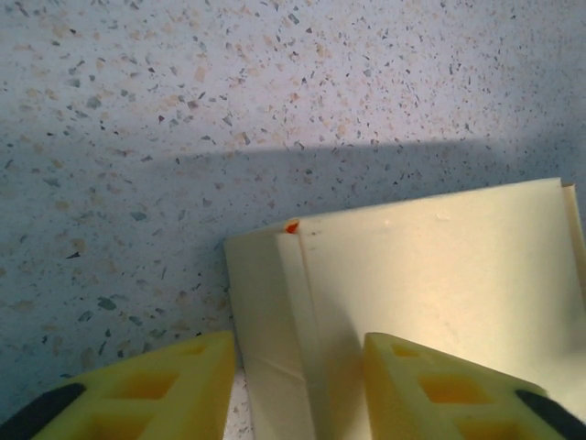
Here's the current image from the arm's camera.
* **estimated 3D distance, the surface at <561, 189> to the surface at <346, 328> (cm):** 13.0
* **estimated 3D distance, the surface at <127, 254> to the surface at <516, 52> (cm):** 25.8
* **estimated 3D distance, the surface at <518, 376> to the surface at <442, 27> (cm):** 17.3
* **depth to the surface at <346, 328> (cm):** 9.2
